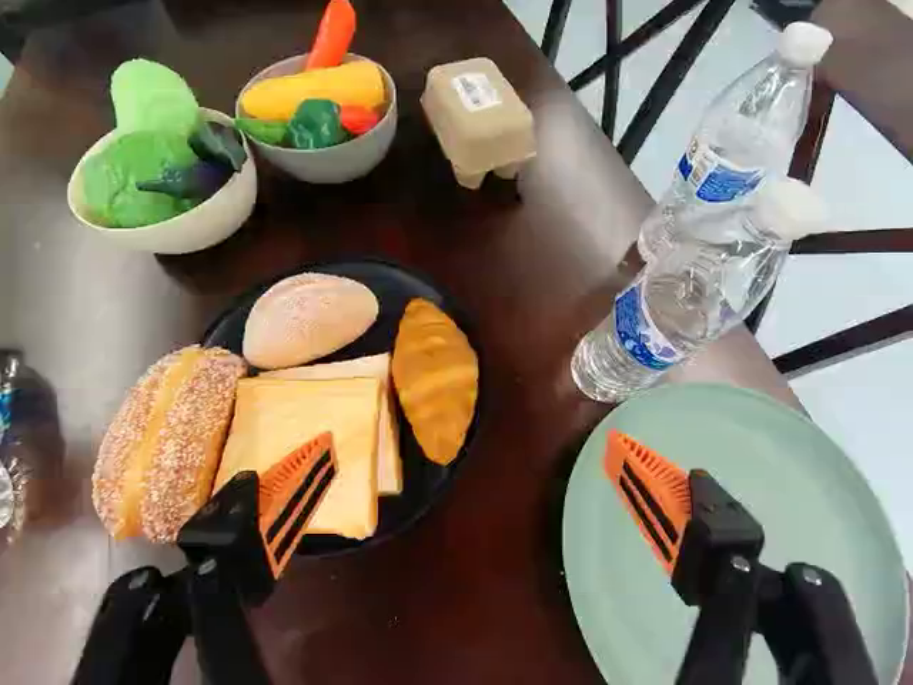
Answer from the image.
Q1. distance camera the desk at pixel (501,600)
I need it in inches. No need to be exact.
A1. 9

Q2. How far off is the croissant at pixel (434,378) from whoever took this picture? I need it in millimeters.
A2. 252

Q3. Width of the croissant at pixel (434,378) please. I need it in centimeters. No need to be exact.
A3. 7

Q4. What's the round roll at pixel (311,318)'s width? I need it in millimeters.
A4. 66

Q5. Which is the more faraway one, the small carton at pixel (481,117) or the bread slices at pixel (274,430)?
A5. small carton

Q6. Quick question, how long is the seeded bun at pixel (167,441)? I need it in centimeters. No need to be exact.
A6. 13

